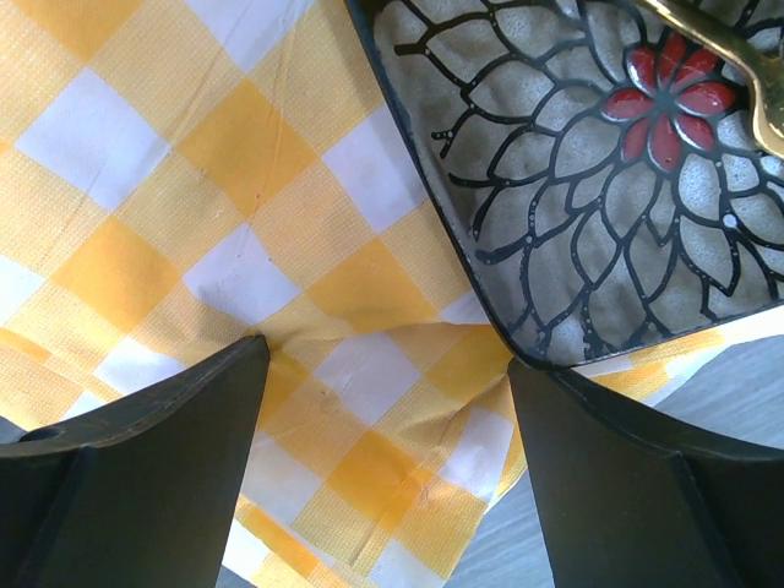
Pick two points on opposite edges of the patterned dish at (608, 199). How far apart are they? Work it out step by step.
True size ~ 7.5 cm
Opposite edges: (436, 207), (739, 76)
Size in pixels = sqrt((739 - 436)**2 + (207 - 76)**2) = 330 px
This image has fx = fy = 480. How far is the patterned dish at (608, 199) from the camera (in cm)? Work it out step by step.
Distance from the camera = focal length * true size / size in pixels = 480 * 7.5 / 330 = 10.9 cm
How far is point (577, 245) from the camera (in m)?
0.123
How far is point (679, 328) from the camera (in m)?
0.123
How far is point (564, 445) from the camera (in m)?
0.101
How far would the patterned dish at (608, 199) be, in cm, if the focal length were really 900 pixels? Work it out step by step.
Distance from the camera = focal length * true size / size in pixels = 900 * 7.5 / 330 = 20.5 cm
